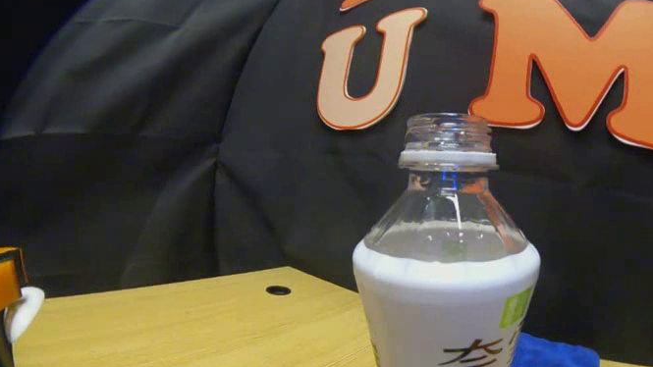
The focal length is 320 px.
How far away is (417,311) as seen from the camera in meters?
0.07

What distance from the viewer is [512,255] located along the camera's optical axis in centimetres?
7.0

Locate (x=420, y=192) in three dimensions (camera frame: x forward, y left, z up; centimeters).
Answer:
(9.0, -2.8, -0.3)

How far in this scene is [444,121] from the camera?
0.09m

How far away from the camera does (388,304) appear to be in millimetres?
76

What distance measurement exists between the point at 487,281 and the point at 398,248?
0.03 meters

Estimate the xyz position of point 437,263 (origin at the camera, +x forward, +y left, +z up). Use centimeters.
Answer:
(7.1, -2.7, -2.2)

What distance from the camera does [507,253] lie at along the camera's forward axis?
7.0cm

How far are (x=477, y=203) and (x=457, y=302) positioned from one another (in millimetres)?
35

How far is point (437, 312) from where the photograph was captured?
0.07m

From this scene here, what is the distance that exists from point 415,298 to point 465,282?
1.3 centimetres

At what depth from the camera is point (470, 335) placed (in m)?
0.07

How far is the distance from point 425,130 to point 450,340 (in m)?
0.07

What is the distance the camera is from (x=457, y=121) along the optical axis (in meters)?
0.09
